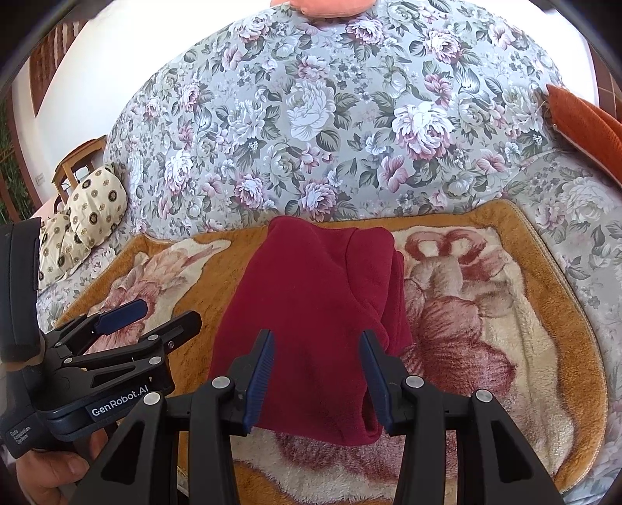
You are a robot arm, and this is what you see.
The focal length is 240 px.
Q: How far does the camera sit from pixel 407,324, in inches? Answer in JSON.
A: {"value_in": 8.4}
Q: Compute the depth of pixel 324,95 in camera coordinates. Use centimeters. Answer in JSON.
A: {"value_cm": 38.4}
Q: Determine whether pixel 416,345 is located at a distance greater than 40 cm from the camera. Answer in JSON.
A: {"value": false}
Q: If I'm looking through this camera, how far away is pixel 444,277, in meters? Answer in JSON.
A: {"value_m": 0.277}
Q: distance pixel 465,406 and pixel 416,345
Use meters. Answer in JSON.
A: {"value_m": 0.170}
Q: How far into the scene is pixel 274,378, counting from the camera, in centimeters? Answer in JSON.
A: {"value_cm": 17.1}
